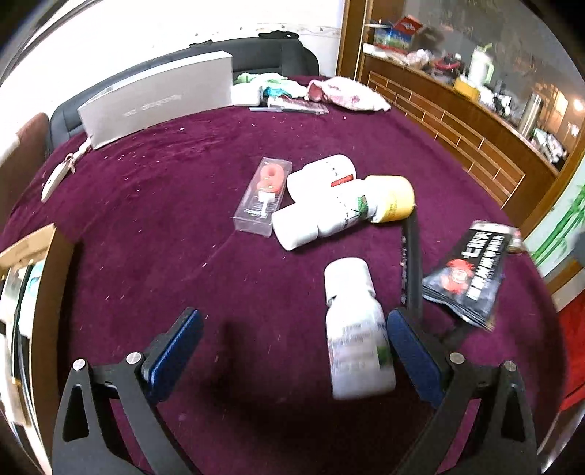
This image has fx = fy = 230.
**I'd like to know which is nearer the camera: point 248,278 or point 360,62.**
point 248,278

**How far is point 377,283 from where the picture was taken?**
0.152m

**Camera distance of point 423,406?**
0.099m

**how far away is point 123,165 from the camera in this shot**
0.228m

